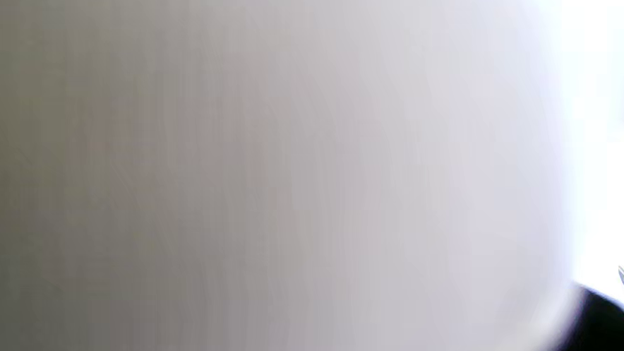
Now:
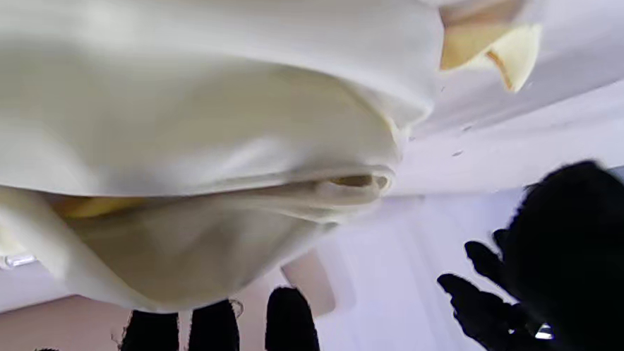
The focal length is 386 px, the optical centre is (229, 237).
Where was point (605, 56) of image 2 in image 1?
out of view
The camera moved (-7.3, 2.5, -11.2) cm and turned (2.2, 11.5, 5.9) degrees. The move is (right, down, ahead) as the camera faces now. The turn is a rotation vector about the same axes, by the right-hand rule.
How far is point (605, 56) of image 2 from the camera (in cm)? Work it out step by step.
Match in image 1: out of view, so can't triangulate
Depth by eye ≈ 21.4 cm
